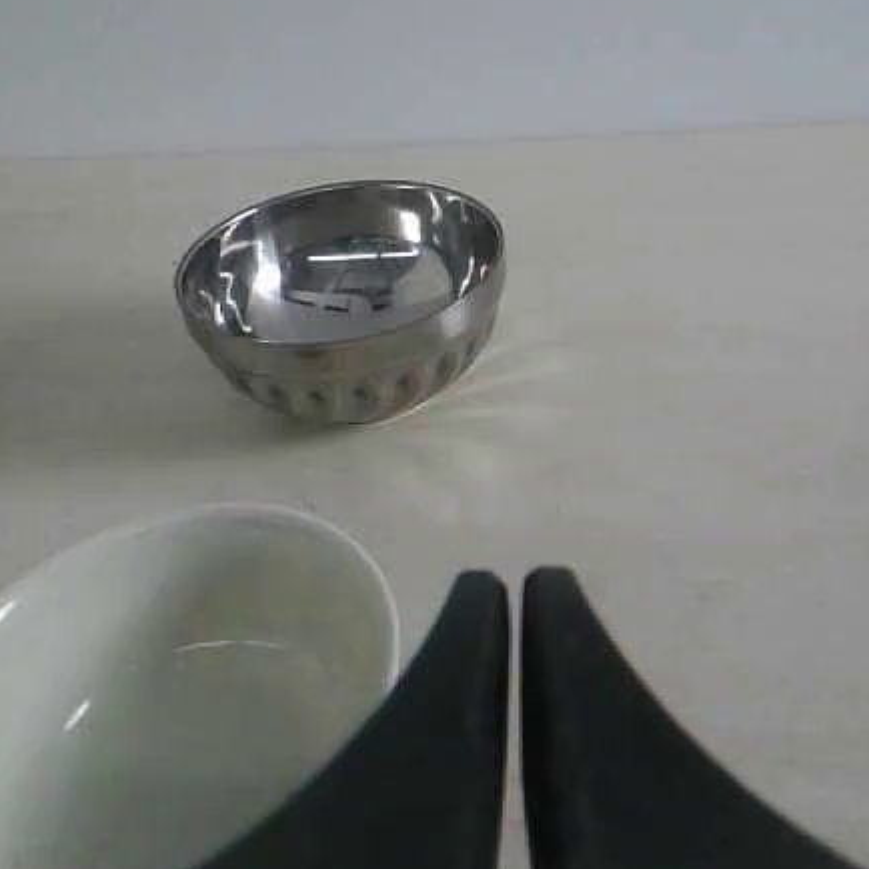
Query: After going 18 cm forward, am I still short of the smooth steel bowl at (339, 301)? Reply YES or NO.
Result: YES.
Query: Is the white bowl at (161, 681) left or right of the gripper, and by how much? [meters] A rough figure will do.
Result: Left 0.11 m.
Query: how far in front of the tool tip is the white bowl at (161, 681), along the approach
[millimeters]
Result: 160 mm.
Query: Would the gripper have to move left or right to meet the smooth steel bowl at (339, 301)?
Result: Left.
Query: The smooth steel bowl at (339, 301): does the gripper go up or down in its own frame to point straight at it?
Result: Down.
